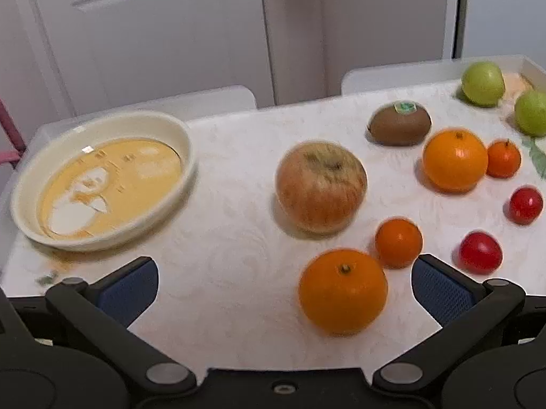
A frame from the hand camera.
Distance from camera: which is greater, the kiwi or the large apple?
The kiwi

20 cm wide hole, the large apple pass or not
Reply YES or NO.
YES

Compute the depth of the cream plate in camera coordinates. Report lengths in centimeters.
34.2 cm

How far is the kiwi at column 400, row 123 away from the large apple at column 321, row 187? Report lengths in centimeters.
14.5 cm

